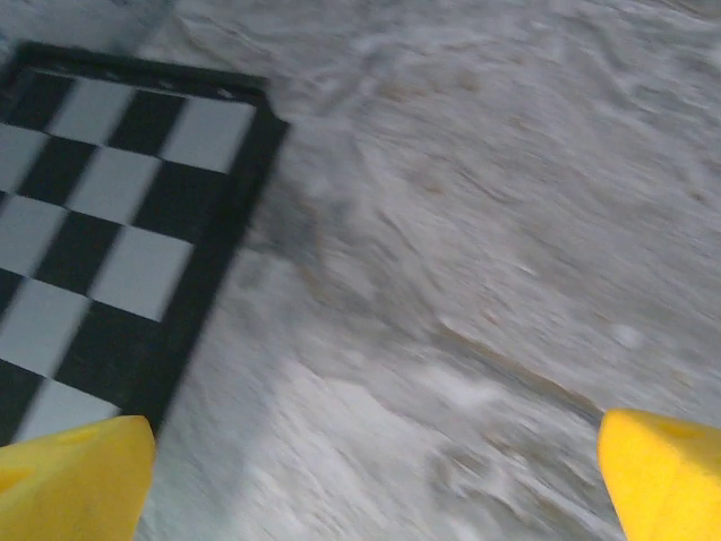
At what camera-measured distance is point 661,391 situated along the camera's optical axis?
0.193m

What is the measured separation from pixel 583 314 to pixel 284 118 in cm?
20.7

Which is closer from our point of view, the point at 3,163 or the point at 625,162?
the point at 625,162

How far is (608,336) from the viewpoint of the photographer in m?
0.205

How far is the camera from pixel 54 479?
0.067 m

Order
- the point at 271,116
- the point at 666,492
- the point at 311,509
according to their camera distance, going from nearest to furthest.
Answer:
1. the point at 666,492
2. the point at 311,509
3. the point at 271,116

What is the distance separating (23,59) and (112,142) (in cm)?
10.0

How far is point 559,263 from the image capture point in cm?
22.0

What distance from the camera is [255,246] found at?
25.4 centimetres

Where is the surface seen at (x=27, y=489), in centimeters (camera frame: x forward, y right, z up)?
(6.4, -4.8, -3.2)

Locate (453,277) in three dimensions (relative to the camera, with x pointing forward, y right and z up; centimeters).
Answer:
(22.8, 4.8, -0.4)

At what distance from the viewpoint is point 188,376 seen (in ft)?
0.768

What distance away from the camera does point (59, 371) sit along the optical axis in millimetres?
204

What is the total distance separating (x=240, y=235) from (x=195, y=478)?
127 millimetres

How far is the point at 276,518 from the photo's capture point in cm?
20.5

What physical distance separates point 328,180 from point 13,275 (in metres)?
0.171

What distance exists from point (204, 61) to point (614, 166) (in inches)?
10.73

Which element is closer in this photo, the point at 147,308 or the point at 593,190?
the point at 147,308

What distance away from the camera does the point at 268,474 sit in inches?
8.34

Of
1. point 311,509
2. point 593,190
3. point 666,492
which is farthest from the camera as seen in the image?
point 593,190

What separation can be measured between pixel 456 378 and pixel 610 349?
0.237 ft

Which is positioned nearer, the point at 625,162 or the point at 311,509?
the point at 311,509

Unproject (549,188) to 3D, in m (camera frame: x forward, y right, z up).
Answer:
(0.234, 0.101, 0.044)
